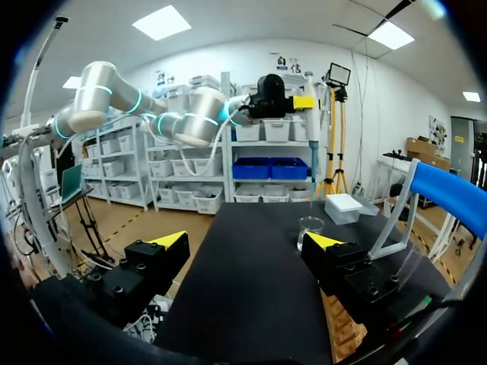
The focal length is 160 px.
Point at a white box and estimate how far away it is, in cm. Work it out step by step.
Location: (276, 127)
Endpoints: (265, 130), (288, 130)
Size in pixels = 288 - 265 = 23 px
Physical size: about 24.2 cm
Depth = focal length * physical size / size in pixels = 160 * 24.2 / 23 = 168.3 cm
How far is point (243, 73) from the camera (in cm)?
199.6
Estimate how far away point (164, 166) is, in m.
1.92
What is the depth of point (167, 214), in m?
2.08
